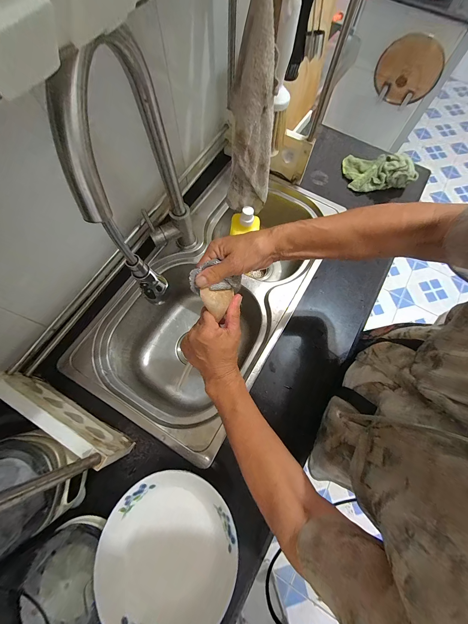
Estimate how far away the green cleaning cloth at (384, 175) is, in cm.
69.6
